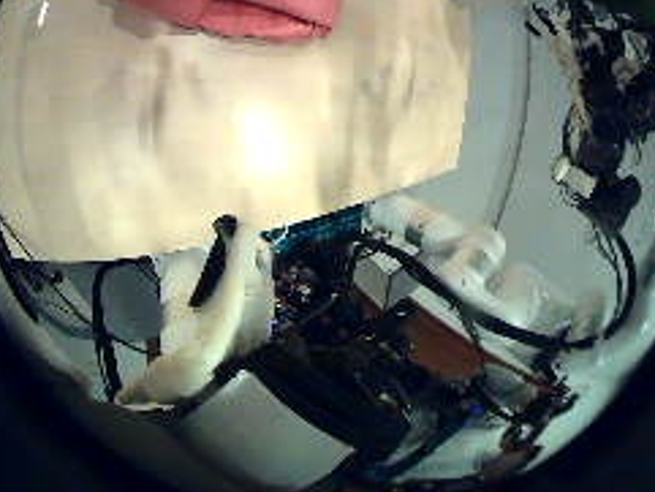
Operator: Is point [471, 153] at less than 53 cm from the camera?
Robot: no
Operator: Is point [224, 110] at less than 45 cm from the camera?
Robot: yes
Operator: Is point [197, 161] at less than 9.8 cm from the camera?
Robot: no
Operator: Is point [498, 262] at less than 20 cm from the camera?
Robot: no
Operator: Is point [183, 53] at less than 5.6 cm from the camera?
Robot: no
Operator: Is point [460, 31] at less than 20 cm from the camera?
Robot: no
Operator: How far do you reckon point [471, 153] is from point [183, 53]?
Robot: 124.9 cm
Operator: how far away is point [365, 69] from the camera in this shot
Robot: 24.9 cm
